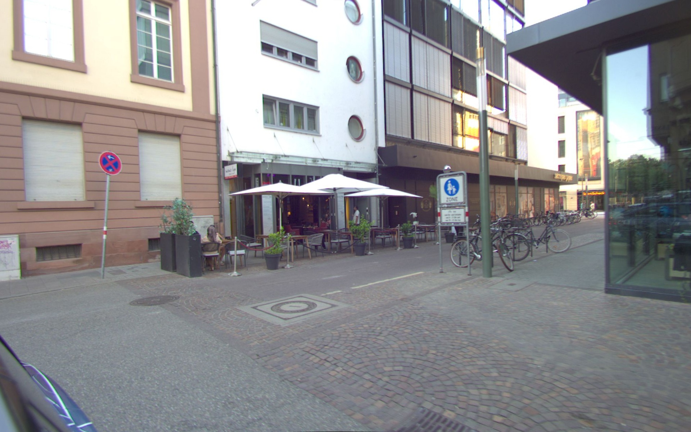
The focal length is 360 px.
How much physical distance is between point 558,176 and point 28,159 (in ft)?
127

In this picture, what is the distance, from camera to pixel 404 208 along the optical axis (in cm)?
2054

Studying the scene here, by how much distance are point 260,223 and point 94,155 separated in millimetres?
6183

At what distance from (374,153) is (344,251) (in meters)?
6.78

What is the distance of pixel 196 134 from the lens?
40.5ft

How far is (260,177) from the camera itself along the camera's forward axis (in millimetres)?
15418

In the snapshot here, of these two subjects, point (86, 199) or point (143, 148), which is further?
point (143, 148)

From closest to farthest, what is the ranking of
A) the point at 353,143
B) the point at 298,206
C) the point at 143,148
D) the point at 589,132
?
the point at 143,148
the point at 353,143
the point at 298,206
the point at 589,132

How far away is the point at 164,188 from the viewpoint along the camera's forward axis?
1183 centimetres

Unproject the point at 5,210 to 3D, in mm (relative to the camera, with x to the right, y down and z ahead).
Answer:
(-8451, -98, 9055)

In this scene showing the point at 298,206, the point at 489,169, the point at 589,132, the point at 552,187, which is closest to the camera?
the point at 489,169

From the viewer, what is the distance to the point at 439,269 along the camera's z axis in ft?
27.4

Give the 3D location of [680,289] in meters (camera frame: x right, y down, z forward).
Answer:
(4.63, 0.99, 4.89)

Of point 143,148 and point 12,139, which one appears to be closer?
point 12,139

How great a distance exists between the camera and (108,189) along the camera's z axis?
9.05m

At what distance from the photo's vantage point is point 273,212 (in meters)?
14.5

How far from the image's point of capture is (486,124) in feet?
23.5

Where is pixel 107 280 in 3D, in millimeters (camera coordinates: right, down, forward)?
(-5503, 1502, 8495)

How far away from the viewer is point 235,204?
1562 centimetres

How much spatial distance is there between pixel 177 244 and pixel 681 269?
403 inches

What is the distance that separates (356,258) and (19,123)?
9715 millimetres

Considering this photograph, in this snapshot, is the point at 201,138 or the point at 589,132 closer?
the point at 201,138

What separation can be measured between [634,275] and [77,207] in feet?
42.5
